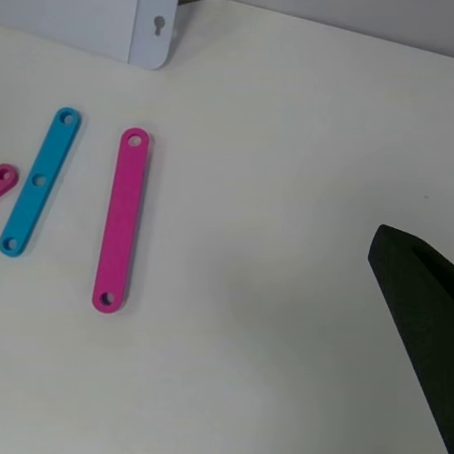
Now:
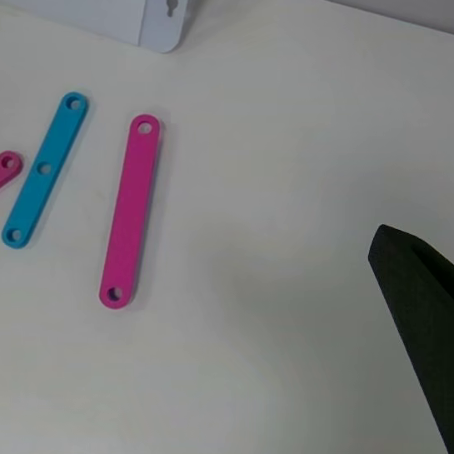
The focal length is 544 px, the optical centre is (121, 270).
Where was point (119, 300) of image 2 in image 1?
[111, 305]
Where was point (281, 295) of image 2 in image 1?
[267, 298]
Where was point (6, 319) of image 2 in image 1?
[3, 325]
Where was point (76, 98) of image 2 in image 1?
[69, 113]
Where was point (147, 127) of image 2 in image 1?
[137, 139]
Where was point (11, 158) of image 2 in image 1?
[7, 171]
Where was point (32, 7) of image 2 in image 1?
[27, 27]
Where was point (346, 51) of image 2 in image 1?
[326, 67]
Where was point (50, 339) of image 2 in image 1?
[45, 343]
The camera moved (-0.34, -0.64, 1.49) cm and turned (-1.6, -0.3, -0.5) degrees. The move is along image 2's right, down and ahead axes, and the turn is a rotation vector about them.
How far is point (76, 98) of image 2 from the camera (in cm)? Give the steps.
Same point in image 1: (69, 113)
Lens distortion: small
Without the rotation = (69, 113) rotated by (1.6, 0.3, 0.5) degrees = (73, 96)
Parallax in x = 73 − 76 = -3 px, too small to triangulate
Depth ≈ 38.6 cm
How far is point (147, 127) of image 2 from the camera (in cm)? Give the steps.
Same point in image 1: (137, 139)
Lens distortion: small
Without the rotation = (137, 139) rotated by (1.6, 0.3, 0.5) degrees = (141, 123)
Parallax in x = 141 − 147 = -6 px, too small to triangulate
Depth ≈ 37.2 cm
